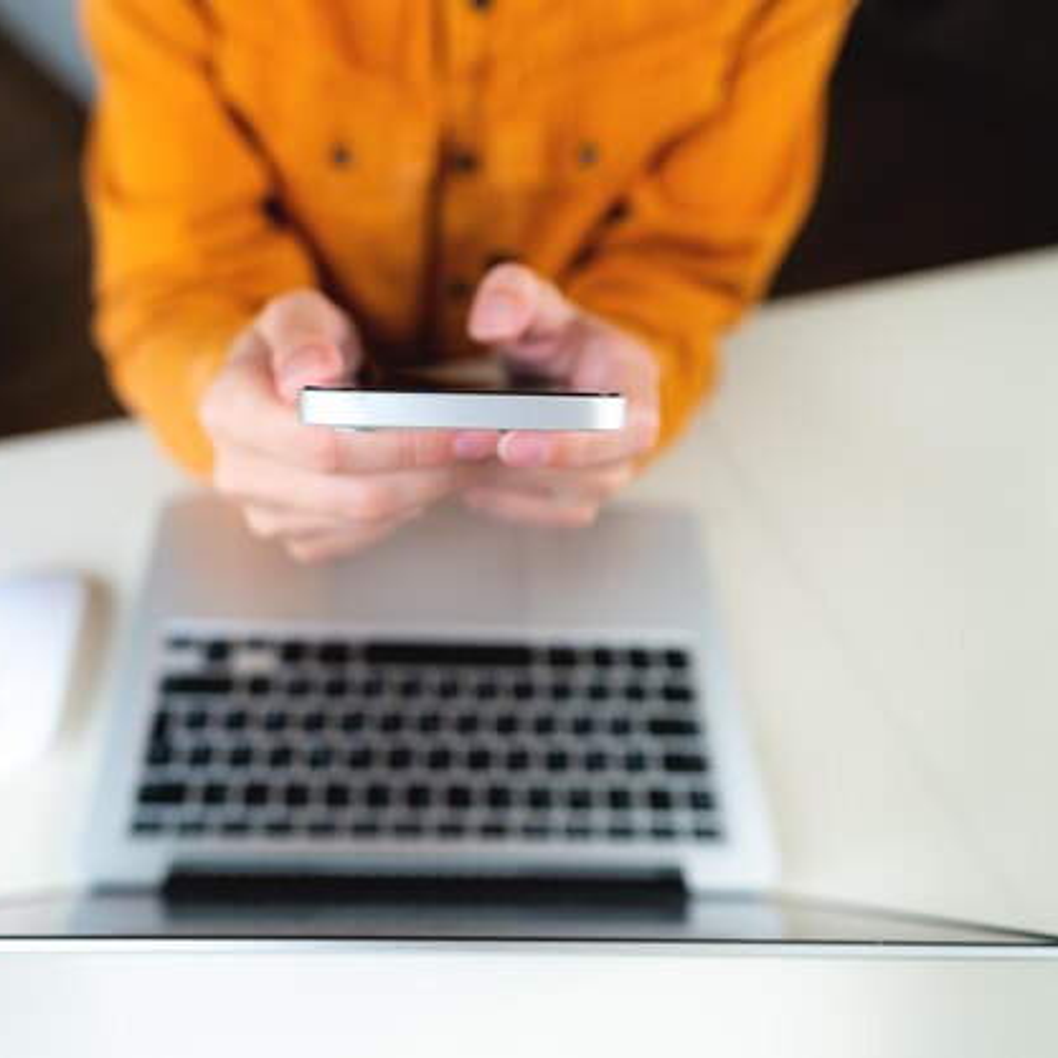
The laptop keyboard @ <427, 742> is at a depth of 54.4 centimeters.
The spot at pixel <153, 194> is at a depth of 64.6 centimeters.
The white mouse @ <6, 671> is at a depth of 56.5 centimeters.
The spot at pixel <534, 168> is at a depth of 67.5 centimeters.
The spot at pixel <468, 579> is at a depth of 59.5 centimeters.
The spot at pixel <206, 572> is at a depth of 59.5 centimeters.
